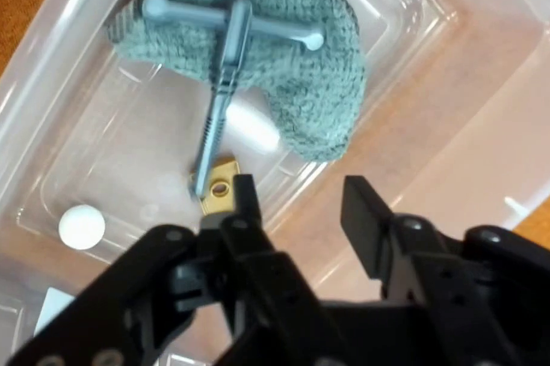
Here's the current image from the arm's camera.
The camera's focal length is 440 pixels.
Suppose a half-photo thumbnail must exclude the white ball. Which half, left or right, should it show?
right
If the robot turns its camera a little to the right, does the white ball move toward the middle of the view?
no
